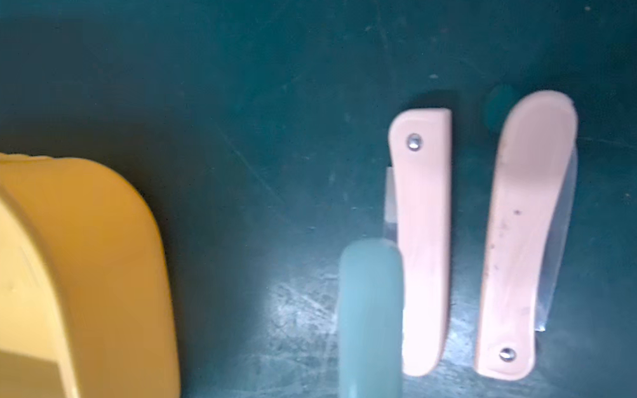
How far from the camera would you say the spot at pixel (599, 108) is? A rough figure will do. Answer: Looks like 0.13 metres.
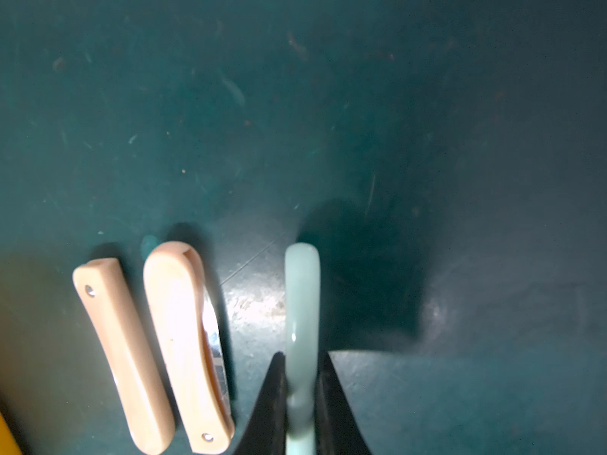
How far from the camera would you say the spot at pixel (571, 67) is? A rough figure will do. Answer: Looks like 0.07 metres.
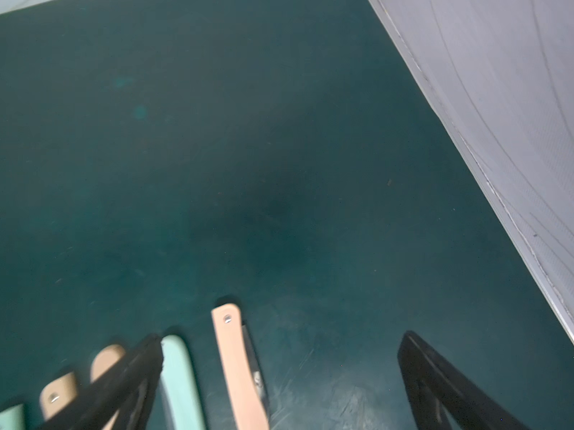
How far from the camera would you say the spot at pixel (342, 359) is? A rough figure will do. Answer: Looks like 0.21 metres.
